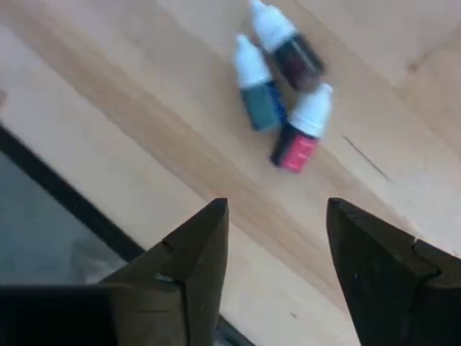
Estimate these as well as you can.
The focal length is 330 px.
Question: Which side of the red-labelled vial seen at column 303, row 130 do I nudge, right or left, so it ends up farther from the middle of the image?
Answer: left

Question: Reading the picture as a north-up map, is the red-labelled vial seen at column 303, row 130 further south than the small vial seen at column 297, row 60?
Answer: yes

